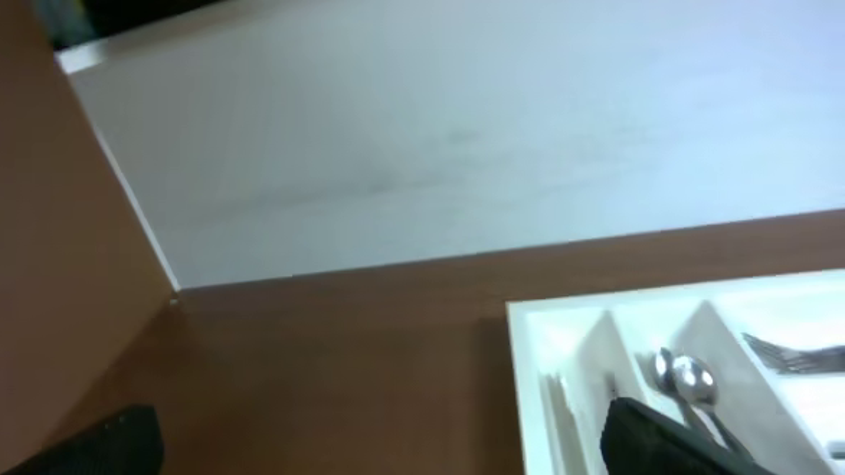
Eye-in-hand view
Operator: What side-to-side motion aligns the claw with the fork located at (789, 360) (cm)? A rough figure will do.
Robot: Right by 33 centimeters
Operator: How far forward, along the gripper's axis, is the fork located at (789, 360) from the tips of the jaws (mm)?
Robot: 237 millimeters
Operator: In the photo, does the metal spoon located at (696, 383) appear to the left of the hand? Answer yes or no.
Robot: No
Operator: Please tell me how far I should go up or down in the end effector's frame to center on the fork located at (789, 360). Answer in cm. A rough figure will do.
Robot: Down by 17 centimeters
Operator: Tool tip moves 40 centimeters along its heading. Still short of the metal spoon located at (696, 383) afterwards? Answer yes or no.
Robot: No
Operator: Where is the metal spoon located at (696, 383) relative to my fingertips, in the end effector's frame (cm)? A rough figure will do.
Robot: Right by 26 centimeters, down by 19 centimeters, forward by 23 centimeters
